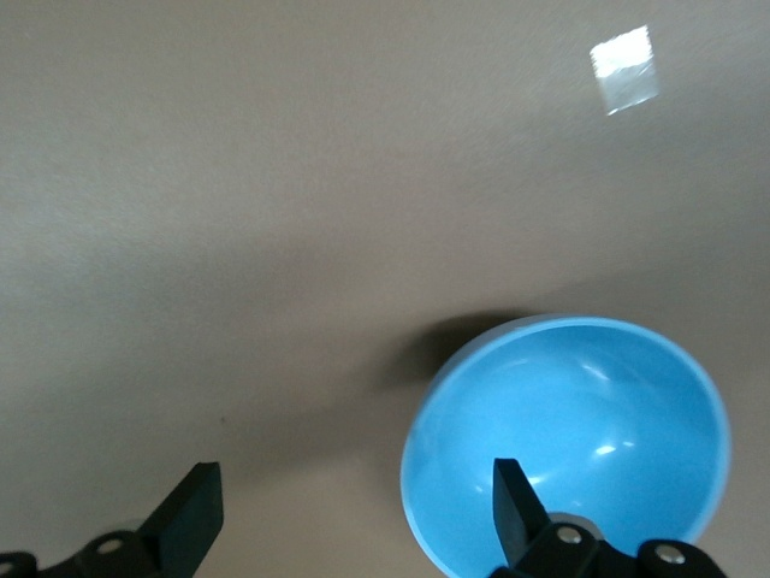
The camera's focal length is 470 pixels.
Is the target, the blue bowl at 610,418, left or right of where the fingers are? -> Right
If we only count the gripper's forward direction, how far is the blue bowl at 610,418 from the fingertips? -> Approximately 6.3 centimeters
